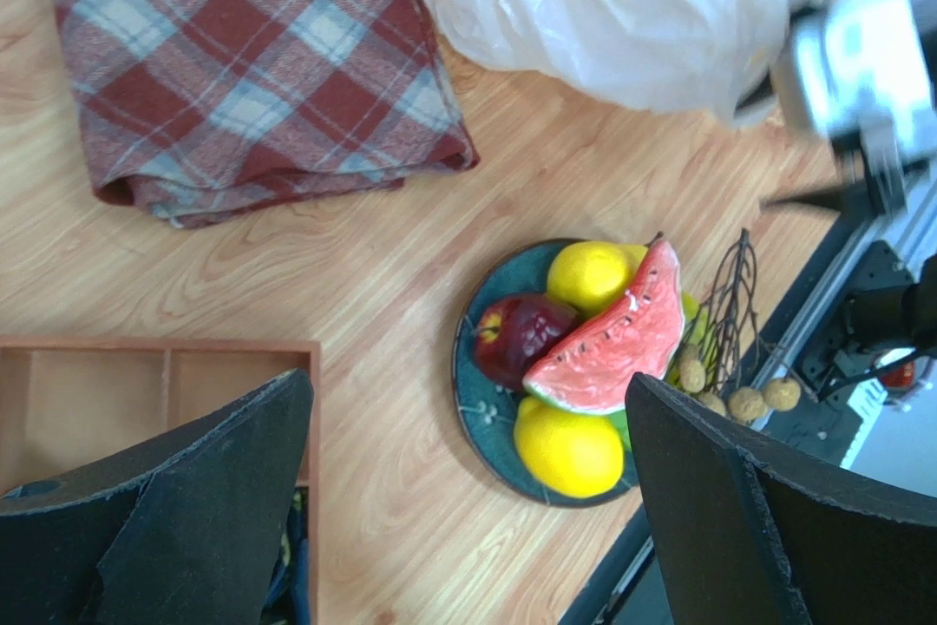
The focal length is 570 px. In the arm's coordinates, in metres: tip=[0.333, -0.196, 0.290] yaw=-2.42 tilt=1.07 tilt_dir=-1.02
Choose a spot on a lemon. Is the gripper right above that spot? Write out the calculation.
Lemon: pixel (565, 441)
Where the gripper would land: (356, 405)
Offset right in the picture ≈ 0.137 m
Offset up in the picture ≈ -0.023 m
Picture right, in the arm's axes = (cos(yaw), sin(yaw)) = (cos(-2.42), sin(-2.42)) = (-0.751, -0.661)
Picture up, in the arm's axes = (-sin(yaw), cos(yaw)) = (0.661, -0.751)
Move = offset right × picture right + offset up × picture up = 0.137 × (-0.751, -0.661) + (-0.023) × (0.661, -0.751) = (-0.118, -0.073) m
New position = tip + move = (0.333, -0.196) + (-0.118, -0.073) = (0.215, -0.269) m
Distance to move = √((-0.118)² + (-0.073)²) = 0.139 m
Lined up (within 0.02 m)? 0.139 ≥ 0.02, so no
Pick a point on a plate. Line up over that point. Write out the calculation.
Plate: pixel (484, 400)
Where the gripper would land: (356, 405)
Offset right in the picture ≈ 0.094 m
Offset up in the picture ≈ 0.005 m
Picture right, in the arm's axes = (cos(yaw), sin(yaw)) = (cos(-2.42), sin(-2.42)) = (-0.751, -0.661)
Picture up, in the arm's axes = (-sin(yaw), cos(yaw)) = (0.661, -0.751)
Move = offset right × picture right + offset up × picture up = 0.094 × (-0.751, -0.661) + 0.005 × (0.661, -0.751) = (-0.067, -0.066) m
New position = tip + move = (0.333, -0.196) + (-0.067, -0.066) = (0.266, -0.262) m
Distance to move = √((-0.067)² + (-0.066)²) = 0.094 m
Already lined up (within 0.02 m)? 0.094 ≥ 0.02, so no
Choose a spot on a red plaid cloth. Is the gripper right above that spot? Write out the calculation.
Red plaid cloth: pixel (265, 102)
Where the gripper would land: (356, 405)
Offset right in the picture ≈ -0.076 m
Offset up in the picture ≈ 0.201 m
Picture right, in the arm's axes = (cos(yaw), sin(yaw)) = (cos(-2.42), sin(-2.42)) = (-0.751, -0.661)
Picture up, in the arm's axes = (-sin(yaw), cos(yaw)) = (0.661, -0.751)
Move = offset right × picture right + offset up × picture up = -0.076 × (-0.751, -0.661) + 0.201 × (0.661, -0.751) = (0.190, -0.101) m
New position = tip + move = (0.333, -0.196) + (0.190, -0.101) = (0.523, -0.297) m
Distance to move = √(0.190² + (-0.101)²) = 0.215 m
Lined up (within 0.02 m)? 0.215 ≥ 0.02, so no
